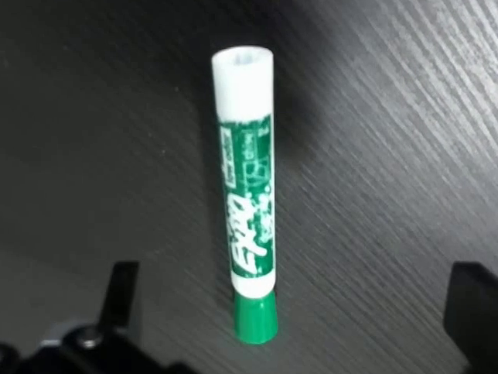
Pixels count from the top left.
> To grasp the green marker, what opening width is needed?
1.7 cm
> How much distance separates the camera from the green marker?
18.7 cm
